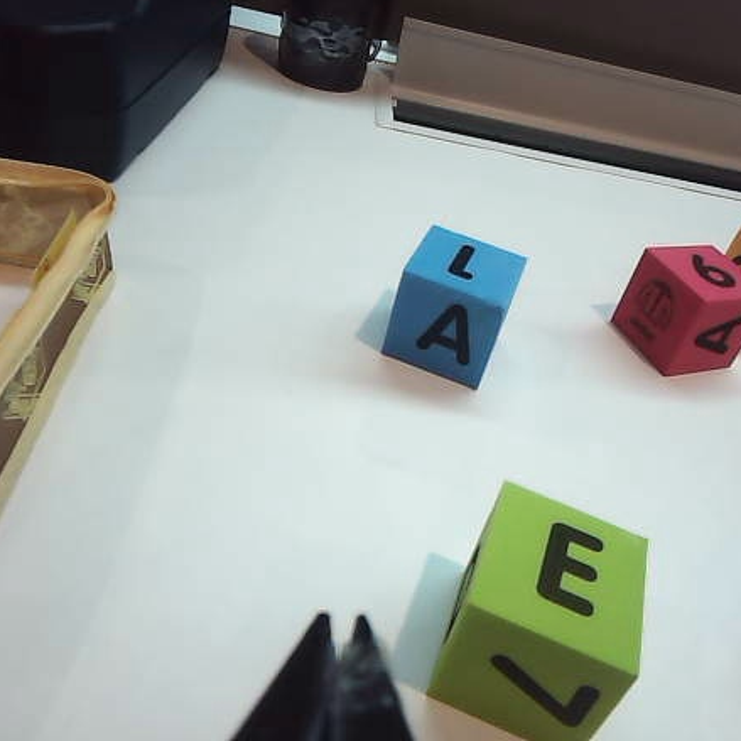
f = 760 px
### How far from the tips of my gripper is the tray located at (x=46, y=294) (mm)?
228 millimetres.

### Tell me how far the end effector's fingertips are from the green block located at (x=544, y=606). In mm, please.
133 millimetres.

### Looking at this frame, should the TCP go left to align with the dark case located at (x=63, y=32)? Return a boolean.
True

### Which way should I jog the tool to line it up with the red block located at (x=691, y=311), left or right?
Right.

### For alignment with the blue block located at (x=453, y=306), is a rightward move of the end effector required? Return a boolean.
True

### What is the projected distance from the fingertips to the blue block located at (x=453, y=306) along the approach direction (mm)?
245 millimetres.

### how far do the fingers have to go forward to get to the red block located at (x=691, y=311)
In mm, please.
288 millimetres.

